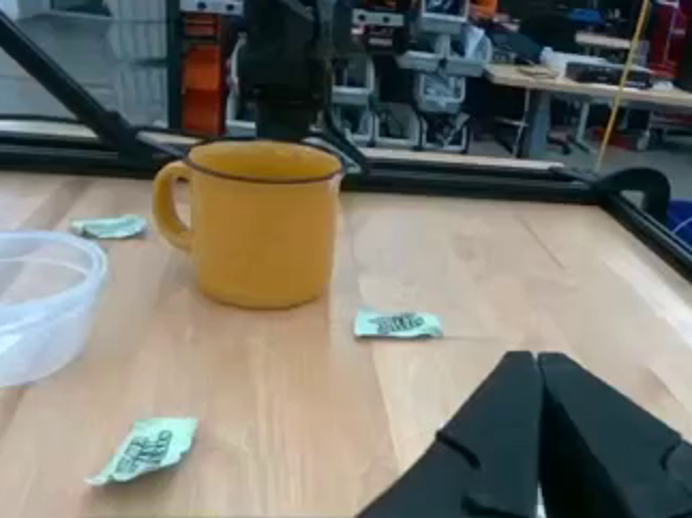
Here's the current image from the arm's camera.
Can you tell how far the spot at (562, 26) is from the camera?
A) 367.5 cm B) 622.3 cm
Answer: A) 367.5 cm
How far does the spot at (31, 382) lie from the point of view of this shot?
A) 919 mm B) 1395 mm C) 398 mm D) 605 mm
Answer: C) 398 mm
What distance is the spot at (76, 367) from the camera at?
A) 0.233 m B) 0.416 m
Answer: B) 0.416 m
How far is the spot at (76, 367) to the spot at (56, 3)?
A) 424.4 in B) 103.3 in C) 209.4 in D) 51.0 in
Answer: C) 209.4 in
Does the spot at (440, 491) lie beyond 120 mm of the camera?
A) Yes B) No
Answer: B) No
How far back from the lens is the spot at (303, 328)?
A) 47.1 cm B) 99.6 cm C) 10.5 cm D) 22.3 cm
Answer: A) 47.1 cm
